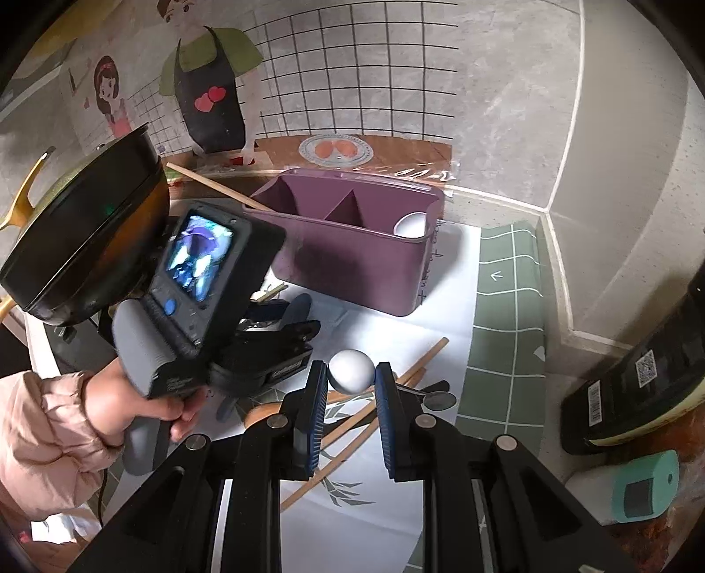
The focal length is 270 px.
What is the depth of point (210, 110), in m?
0.342
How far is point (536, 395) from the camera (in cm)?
19.6
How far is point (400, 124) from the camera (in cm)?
28.9
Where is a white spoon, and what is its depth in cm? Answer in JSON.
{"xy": [350, 370], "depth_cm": 11.5}
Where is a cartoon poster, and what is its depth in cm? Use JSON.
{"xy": [212, 87], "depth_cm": 30.2}
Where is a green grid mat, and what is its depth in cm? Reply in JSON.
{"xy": [507, 308], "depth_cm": 25.8}
